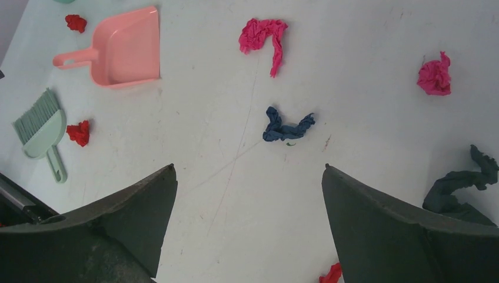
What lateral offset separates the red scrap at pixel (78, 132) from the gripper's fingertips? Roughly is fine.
31cm to the left, approximately.

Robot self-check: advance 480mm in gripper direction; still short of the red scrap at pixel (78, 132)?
Nope

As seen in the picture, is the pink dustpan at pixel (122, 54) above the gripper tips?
Yep.

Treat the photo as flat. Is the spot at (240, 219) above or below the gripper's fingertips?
The spot at (240, 219) appears below the gripper's fingertips in the photo.

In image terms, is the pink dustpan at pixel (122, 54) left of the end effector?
Yep

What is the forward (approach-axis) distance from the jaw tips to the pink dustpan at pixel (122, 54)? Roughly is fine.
That'd be 34cm.

